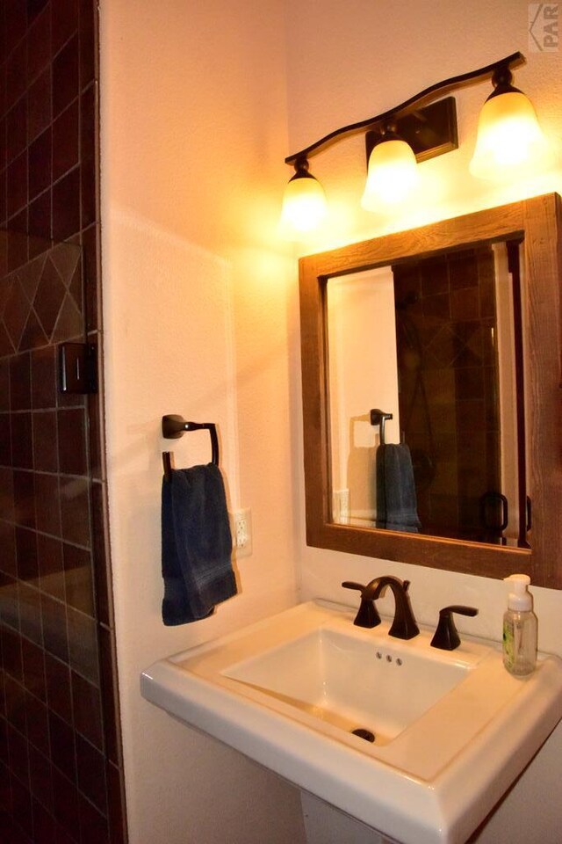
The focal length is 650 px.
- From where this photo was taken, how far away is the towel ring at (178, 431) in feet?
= 4.6
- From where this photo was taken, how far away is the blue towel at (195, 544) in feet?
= 4.5
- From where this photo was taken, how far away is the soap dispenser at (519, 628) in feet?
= 4.0
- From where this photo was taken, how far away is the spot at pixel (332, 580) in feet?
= 5.4
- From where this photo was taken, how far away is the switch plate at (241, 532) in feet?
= 5.2
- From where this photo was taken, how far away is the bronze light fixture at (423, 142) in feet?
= 4.7
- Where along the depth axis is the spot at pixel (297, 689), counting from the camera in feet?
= 4.8
